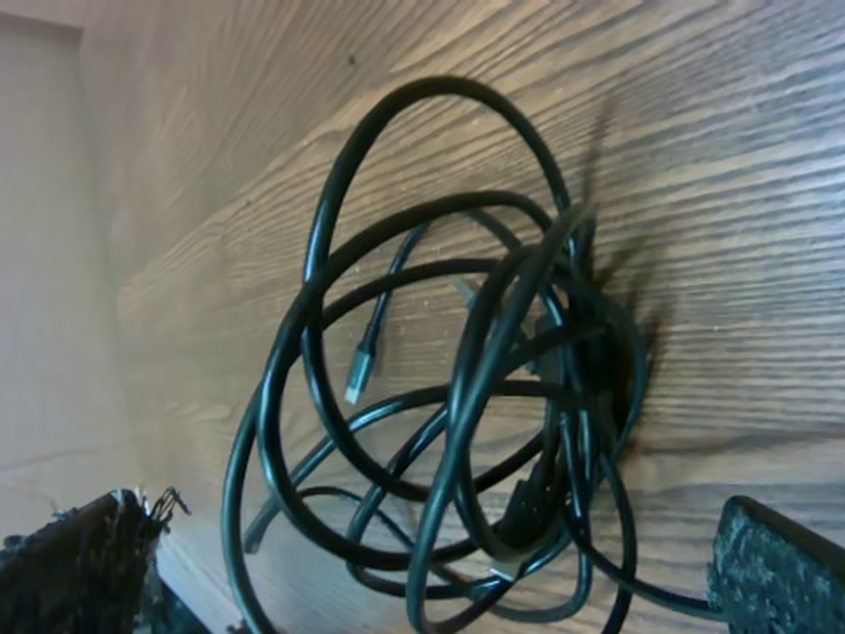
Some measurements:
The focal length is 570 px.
Input: how far left-right is the small plug @ x=363, y=358 relative to the hand
Answer in cm.
Output: 4.2 cm left.
Input: What is the forward (approach-axis) distance from the jaw tips to the small plug @ x=363, y=358, in cm?
Output: 18.7 cm.
